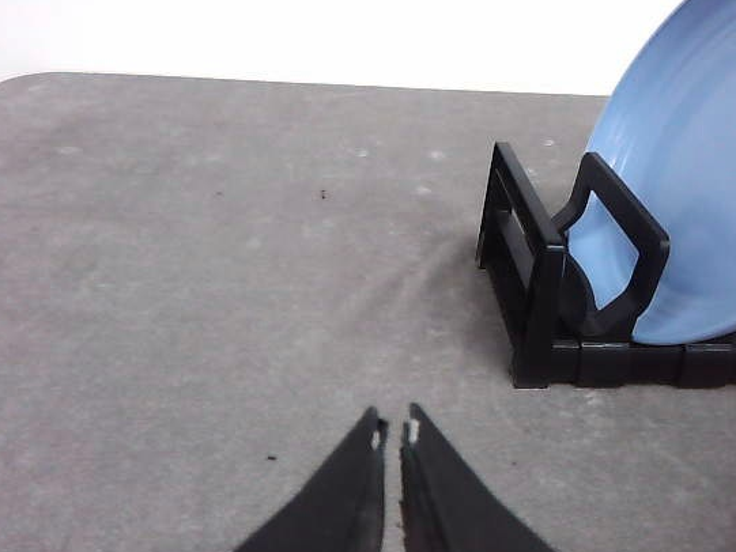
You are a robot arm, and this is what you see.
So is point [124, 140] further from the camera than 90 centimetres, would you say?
no
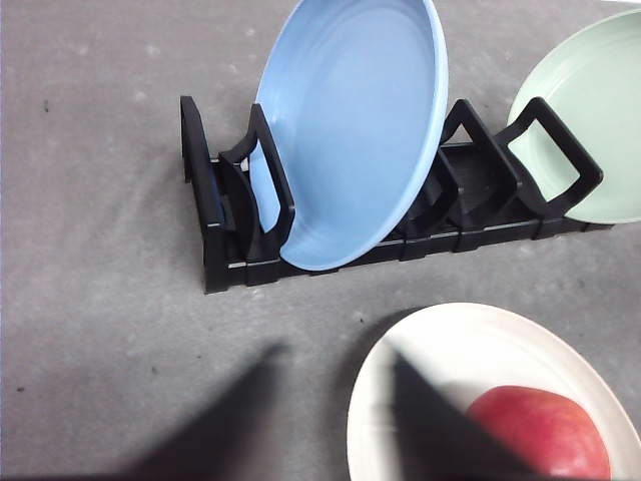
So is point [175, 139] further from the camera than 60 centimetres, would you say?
no
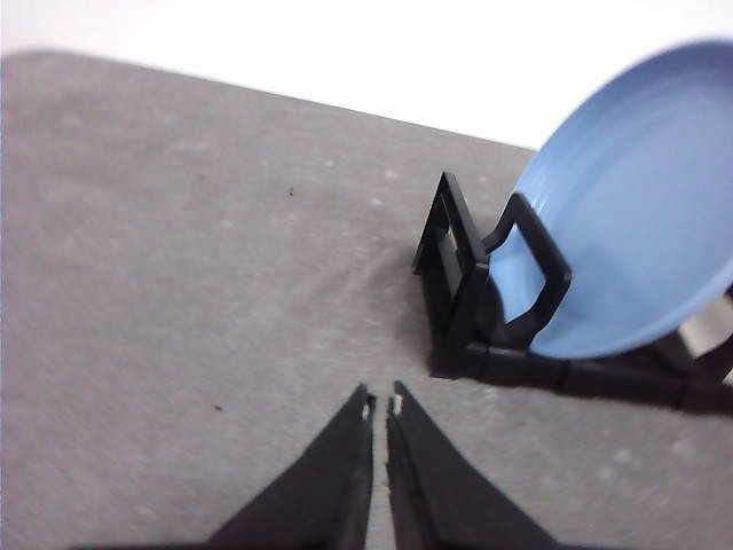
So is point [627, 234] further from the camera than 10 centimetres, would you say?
yes
